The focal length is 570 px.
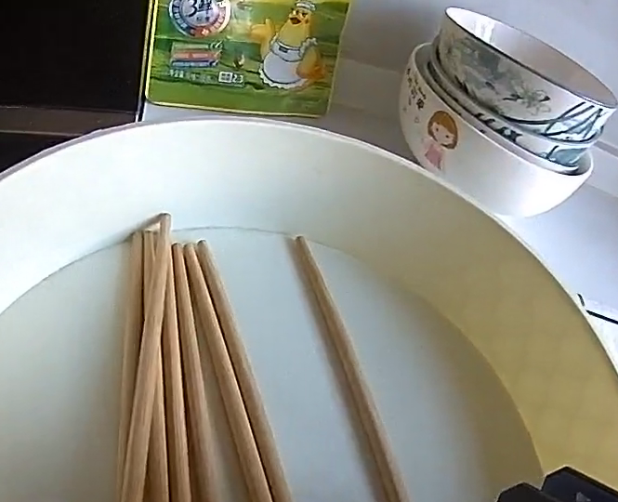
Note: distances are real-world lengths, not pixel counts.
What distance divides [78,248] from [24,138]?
0.127 m

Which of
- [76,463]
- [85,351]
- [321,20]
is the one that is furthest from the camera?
[321,20]

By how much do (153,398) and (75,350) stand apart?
0.124 feet

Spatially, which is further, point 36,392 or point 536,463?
point 536,463

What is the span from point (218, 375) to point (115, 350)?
41 millimetres

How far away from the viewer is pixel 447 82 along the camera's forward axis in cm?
32.0

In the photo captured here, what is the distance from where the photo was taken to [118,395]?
0.196 m

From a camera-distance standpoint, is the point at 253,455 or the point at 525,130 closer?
the point at 253,455

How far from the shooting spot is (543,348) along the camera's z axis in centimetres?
24.3

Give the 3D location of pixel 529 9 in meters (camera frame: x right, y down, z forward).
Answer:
(0.170, -0.186, 0.380)

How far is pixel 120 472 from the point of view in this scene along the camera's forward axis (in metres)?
0.174

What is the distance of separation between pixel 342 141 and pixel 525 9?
24.5 cm

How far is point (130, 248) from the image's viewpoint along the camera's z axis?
239mm

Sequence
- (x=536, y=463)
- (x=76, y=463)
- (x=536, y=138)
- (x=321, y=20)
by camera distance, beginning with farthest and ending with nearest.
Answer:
(x=321, y=20) → (x=536, y=138) → (x=536, y=463) → (x=76, y=463)

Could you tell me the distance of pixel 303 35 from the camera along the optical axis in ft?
1.170

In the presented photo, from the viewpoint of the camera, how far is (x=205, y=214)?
25.6 cm

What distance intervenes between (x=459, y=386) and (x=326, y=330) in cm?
6.8

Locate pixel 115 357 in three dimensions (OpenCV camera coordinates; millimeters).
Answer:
(-74, 40, 206)

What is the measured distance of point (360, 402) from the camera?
0.746ft

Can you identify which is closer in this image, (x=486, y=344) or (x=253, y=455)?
(x=253, y=455)

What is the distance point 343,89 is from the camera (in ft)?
1.324

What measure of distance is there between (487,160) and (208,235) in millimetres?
167

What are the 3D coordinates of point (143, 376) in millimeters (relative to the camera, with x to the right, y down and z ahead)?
(-60, 45, 198)
